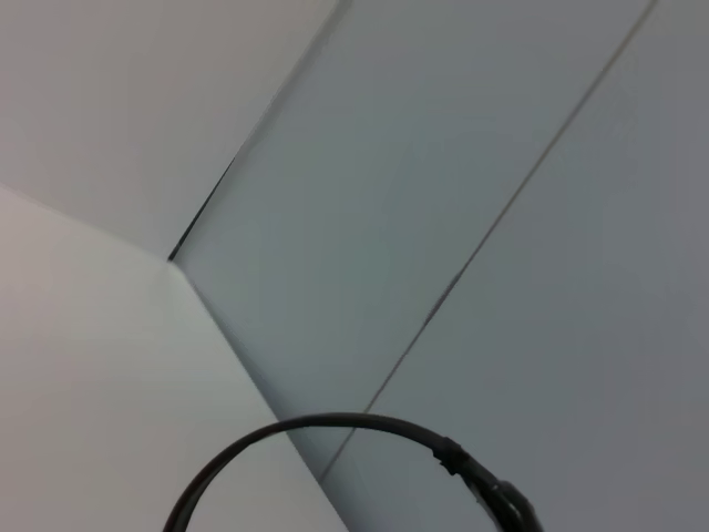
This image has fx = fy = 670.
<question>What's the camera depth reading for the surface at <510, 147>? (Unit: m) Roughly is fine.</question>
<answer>0.54</answer>
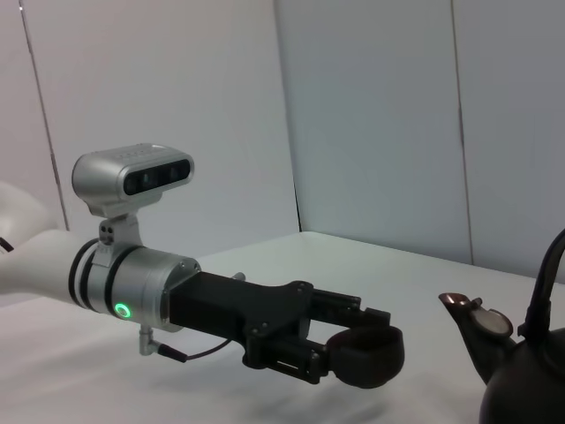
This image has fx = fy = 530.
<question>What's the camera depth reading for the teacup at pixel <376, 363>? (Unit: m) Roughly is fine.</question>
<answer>0.31</answer>
